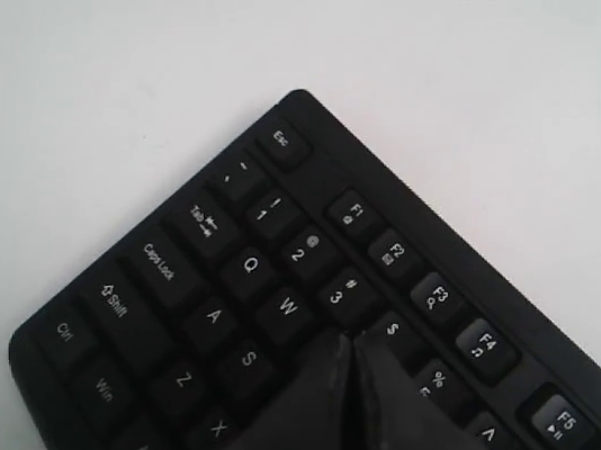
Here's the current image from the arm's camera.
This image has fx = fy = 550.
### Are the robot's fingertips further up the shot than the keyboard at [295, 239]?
No.

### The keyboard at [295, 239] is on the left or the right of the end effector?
Looks like left.

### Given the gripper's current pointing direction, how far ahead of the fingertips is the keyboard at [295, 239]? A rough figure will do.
Still 3 in.

